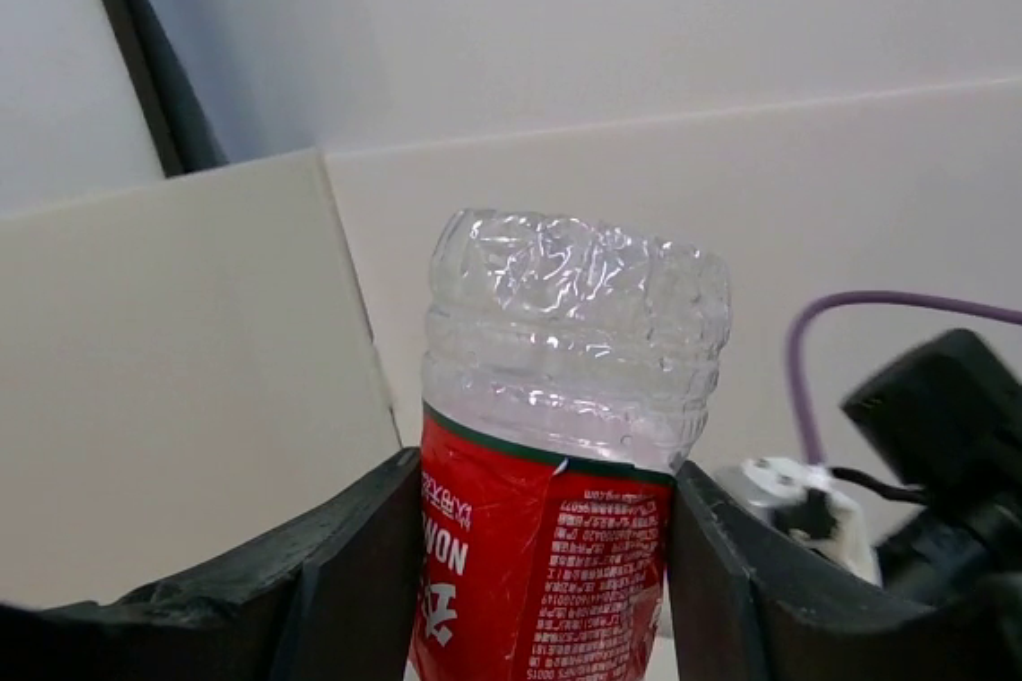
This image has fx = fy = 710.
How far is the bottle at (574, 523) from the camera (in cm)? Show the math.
Real size: about 4.3 cm
Edge pixels: (424, 512), (663, 531)
Size in the image = sqrt((663 - 424)^2 + (531 - 512)^2) = 240 px
Depth = focal length * real size / size in the image = 710 * 4.3 / 240 = 12.7 cm
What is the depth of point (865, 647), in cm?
4.7
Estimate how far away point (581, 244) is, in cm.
11.9
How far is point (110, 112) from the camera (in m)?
0.604
